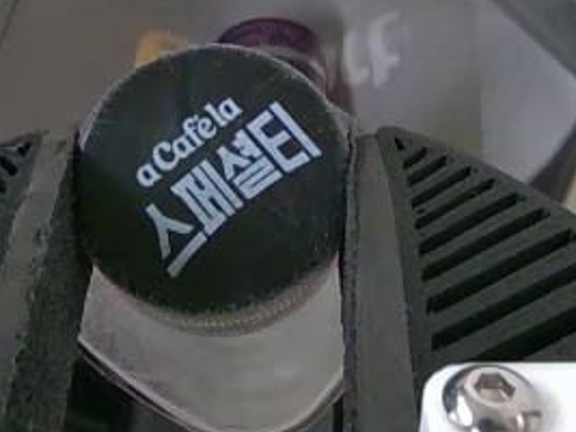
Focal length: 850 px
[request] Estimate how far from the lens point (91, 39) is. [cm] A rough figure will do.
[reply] roughly 42 centimeters
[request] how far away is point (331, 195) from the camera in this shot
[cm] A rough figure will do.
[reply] roughly 11 centimeters
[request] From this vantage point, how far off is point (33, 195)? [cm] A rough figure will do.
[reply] roughly 10 centimeters
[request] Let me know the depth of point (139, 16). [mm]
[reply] roughly 435 millimeters
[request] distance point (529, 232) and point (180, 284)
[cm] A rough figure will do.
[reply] roughly 5 centimeters
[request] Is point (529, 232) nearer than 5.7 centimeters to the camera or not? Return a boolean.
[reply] false
